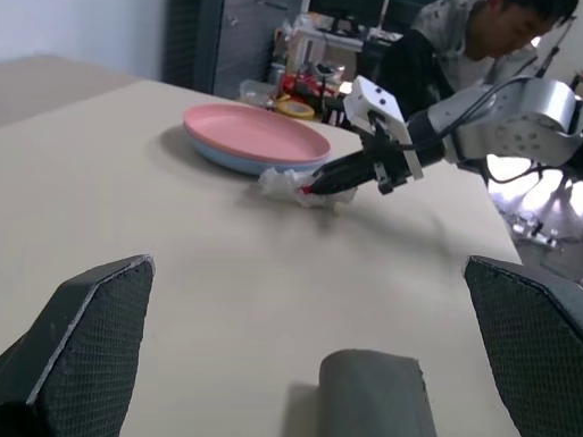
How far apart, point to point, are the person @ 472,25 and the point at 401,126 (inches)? 37.1 inches
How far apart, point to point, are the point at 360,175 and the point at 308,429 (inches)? 10.9 inches
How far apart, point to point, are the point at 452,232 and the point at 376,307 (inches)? 7.9 inches
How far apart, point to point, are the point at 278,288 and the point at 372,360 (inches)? 4.3 inches
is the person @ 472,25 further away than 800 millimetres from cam yes
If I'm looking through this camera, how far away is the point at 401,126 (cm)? 40.5 centimetres
